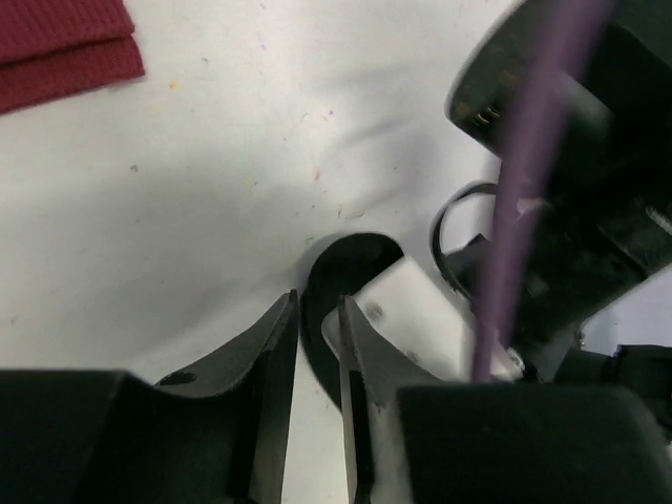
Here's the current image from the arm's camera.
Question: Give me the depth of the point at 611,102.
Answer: Approx. 131 millimeters.

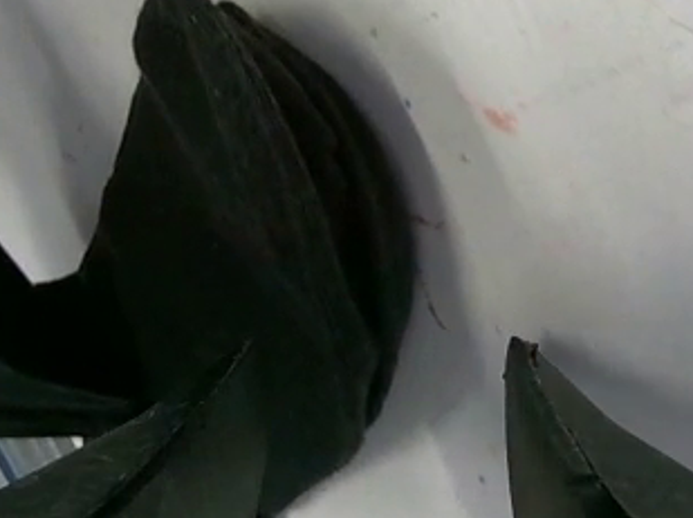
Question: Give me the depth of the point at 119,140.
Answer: Approx. 221 millimeters.

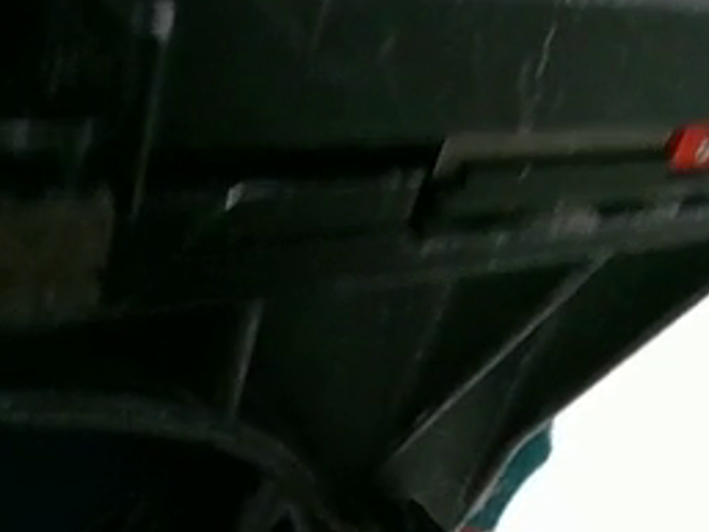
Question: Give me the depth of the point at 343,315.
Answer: Approx. 112 millimeters.

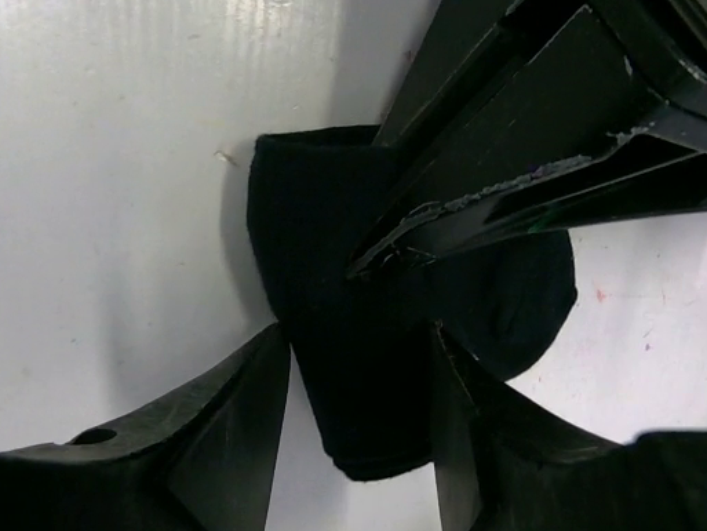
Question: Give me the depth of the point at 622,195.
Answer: Approx. 127 millimeters.

